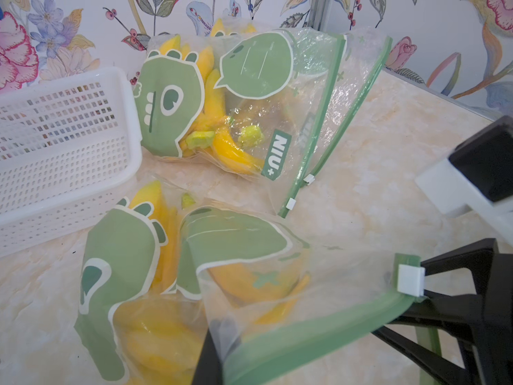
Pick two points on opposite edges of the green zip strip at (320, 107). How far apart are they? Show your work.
True size: about 26.4 cm
Opposite edges: (284, 217), (344, 38)
Size in the image = sqrt((344 - 284)^2 + (217 - 38)^2) = 189 px
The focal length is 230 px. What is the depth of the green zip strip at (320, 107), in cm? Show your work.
Depth = focal length * true size / size in the image = 230 * 26.4 / 189 = 32.1 cm
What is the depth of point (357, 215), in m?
0.331
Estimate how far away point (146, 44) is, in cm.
47.9
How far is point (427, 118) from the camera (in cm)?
42.3
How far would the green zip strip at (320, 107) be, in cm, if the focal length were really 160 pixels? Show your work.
Depth = focal length * true size / size in the image = 160 * 26.4 / 189 = 22.3 cm
